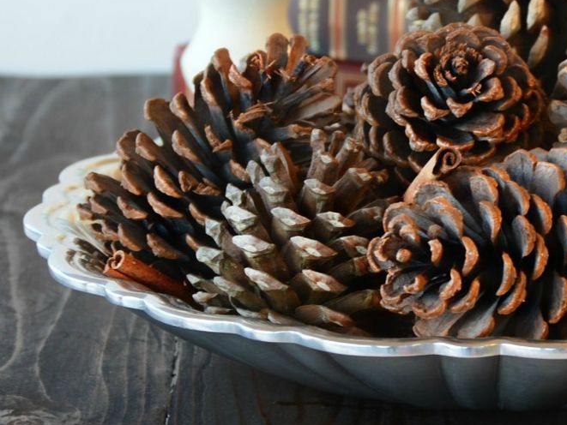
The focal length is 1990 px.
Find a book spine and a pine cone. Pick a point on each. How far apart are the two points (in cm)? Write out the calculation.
Book spine: at (347, 20), depth ≈ 98.9 cm
Pine cone: at (208, 149), depth ≈ 67.6 cm
Gap in the image plane ≈ 7.3 cm
Depth gap = 98.9 - 67.6 = 31.3 cm
Straight-line distance = √(gap in the image plane² + depth gap²) = √(7.3² + 31.3²) = 32.1 cm
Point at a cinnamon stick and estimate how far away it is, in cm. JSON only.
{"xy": [144, 276], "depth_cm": 66.7}
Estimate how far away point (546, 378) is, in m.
0.64
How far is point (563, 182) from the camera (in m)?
0.63
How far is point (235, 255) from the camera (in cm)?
65.2
